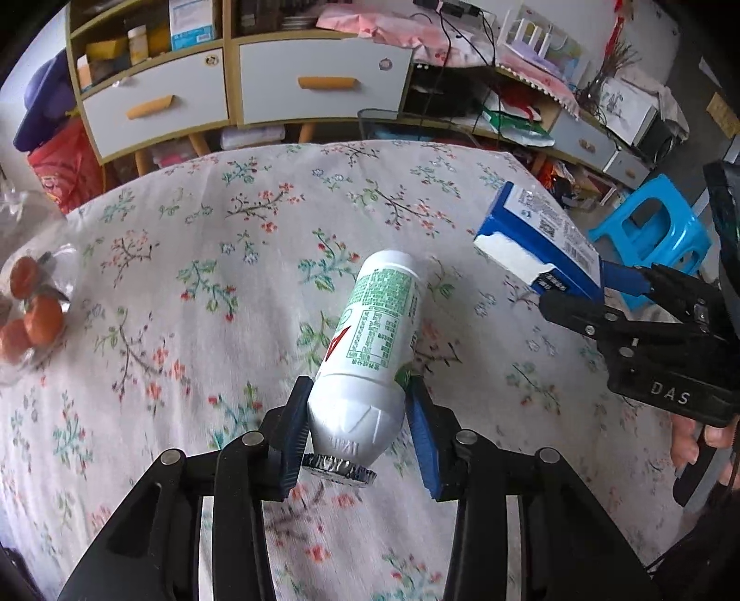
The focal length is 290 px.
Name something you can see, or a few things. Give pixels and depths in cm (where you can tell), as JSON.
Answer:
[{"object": "clear bag", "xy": [33, 315]}, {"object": "floral tablecloth", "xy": [185, 231], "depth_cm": 16.7}, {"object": "white printed label", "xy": [557, 229], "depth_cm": 13.4}, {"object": "crimped foil cap", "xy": [339, 469], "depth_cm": 7.8}]

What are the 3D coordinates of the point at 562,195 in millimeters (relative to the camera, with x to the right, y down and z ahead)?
(700, -404, 750)

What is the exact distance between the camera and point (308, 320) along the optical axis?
152mm

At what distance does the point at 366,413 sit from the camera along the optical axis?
88mm

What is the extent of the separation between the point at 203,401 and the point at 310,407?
0.066m

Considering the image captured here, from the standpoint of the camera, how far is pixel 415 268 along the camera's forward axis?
136 mm

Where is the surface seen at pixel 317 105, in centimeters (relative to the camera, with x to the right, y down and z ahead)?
(-9.7, -44.4, 49.2)

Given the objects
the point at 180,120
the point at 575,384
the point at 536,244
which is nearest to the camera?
the point at 536,244

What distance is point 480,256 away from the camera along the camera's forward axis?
19.6cm

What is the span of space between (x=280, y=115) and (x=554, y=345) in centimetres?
63.7

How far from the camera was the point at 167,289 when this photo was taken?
14.4 cm

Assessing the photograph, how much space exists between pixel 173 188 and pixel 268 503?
0.241 meters

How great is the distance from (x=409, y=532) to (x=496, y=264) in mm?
185

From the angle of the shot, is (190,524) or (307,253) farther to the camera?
(307,253)

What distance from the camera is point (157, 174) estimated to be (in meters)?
0.194

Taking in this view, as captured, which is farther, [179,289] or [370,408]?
[179,289]

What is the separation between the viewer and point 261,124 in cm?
50.3

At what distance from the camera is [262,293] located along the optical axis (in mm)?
155
